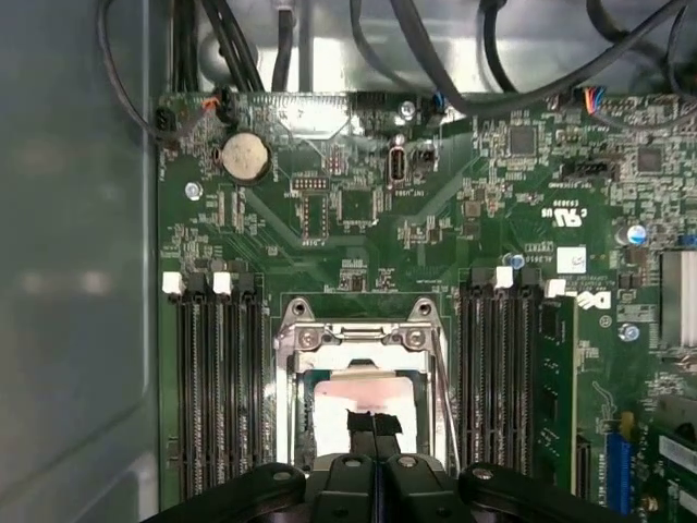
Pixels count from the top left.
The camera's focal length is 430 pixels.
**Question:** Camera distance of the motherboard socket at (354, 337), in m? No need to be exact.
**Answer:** about 0.19 metres

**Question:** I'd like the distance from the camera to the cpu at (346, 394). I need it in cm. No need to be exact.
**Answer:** about 18 centimetres

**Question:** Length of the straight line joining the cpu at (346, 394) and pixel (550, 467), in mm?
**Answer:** about 90 millimetres

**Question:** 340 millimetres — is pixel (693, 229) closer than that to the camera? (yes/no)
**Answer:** yes

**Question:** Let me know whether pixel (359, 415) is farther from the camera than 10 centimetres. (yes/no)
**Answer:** yes

